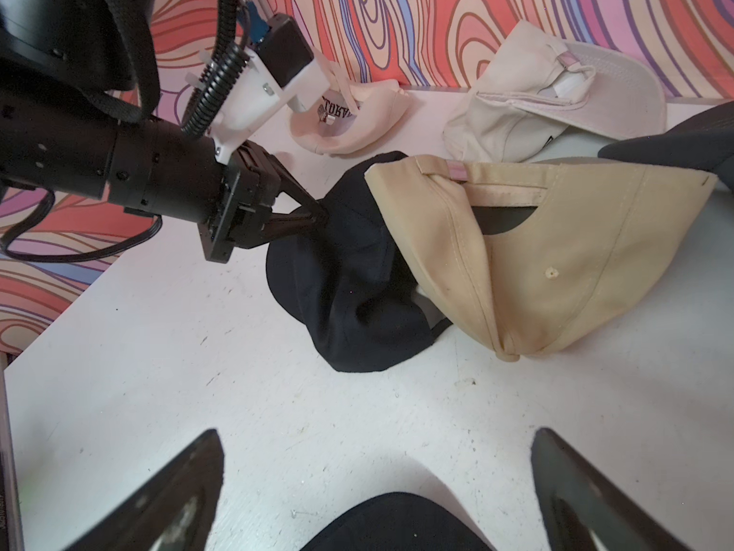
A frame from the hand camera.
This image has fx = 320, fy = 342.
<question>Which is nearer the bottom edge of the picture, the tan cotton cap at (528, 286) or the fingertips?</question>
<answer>The fingertips are nearer the bottom of the picture than the tan cotton cap at (528, 286).</answer>
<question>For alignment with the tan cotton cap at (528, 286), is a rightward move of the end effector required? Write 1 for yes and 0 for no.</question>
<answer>1</answer>
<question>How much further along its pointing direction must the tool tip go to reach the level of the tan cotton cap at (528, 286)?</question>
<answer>6.0 inches in the pointing direction.</answer>
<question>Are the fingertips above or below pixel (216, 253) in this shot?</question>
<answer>In the shot, the fingertips are below pixel (216, 253).</answer>
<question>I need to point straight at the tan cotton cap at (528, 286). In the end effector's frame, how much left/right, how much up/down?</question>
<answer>Go 4.4 inches to the right and 1.5 inches down.</answer>
